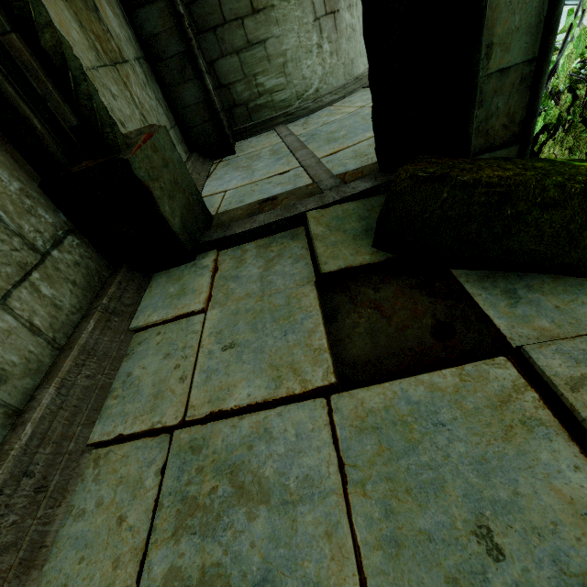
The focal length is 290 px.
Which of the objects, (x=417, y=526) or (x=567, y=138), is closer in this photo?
(x=417, y=526)

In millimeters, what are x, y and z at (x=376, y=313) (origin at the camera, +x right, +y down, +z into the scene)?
(478, 114, 1689)

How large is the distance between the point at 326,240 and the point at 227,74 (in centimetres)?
506

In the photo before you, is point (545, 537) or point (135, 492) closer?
point (545, 537)

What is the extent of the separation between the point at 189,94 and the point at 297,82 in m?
2.14

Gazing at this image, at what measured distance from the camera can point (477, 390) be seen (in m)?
1.19

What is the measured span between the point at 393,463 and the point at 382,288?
100cm

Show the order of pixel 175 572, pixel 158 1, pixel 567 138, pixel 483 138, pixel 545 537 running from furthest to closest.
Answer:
pixel 158 1, pixel 567 138, pixel 483 138, pixel 175 572, pixel 545 537

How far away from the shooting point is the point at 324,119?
518 centimetres

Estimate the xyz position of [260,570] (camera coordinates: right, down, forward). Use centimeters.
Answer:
(-11, 92, 98)

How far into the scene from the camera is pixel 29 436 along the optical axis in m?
1.47

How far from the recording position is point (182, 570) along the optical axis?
1038 millimetres

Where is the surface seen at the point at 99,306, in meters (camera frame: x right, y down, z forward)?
(-1.42, 0.10, 2.15)

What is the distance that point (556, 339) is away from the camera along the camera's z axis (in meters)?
1.27

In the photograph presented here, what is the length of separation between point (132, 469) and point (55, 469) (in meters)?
0.41

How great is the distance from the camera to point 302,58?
17.9ft

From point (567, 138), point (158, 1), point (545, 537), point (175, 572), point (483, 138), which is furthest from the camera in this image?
point (158, 1)

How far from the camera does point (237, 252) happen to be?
257cm

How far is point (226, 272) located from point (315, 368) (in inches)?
49.7

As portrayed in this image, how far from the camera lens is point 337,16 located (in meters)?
5.47

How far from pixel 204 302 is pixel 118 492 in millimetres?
1166

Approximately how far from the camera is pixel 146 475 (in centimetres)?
135

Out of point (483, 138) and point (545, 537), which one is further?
point (483, 138)
